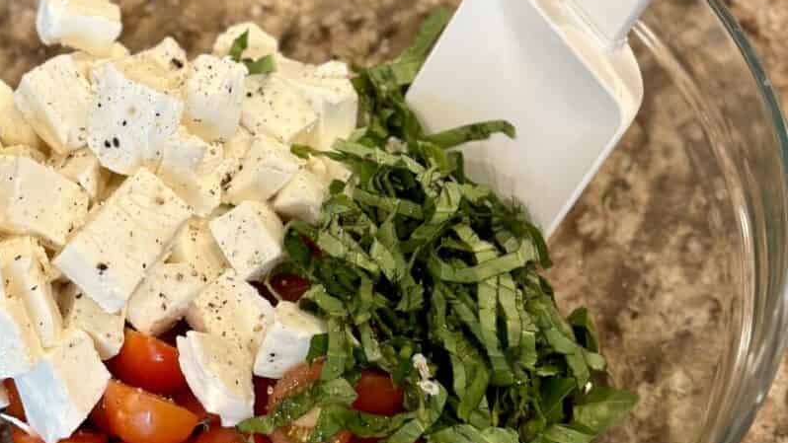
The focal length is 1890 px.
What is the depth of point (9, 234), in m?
0.540
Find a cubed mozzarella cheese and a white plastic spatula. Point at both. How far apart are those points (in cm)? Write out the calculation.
Cubed mozzarella cheese: at (122, 240), depth ≈ 52.9 cm
White plastic spatula: at (560, 48), depth ≈ 54.5 cm
Difference across the image ≈ 13.6 cm
Depth difference = 54.5 - 52.9 = 1.6 cm
Distance = √(difference across the image² + depth difference²) = √(13.6² + 1.6²) = 13.7 cm
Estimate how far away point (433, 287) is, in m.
0.541
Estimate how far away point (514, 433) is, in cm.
52.1
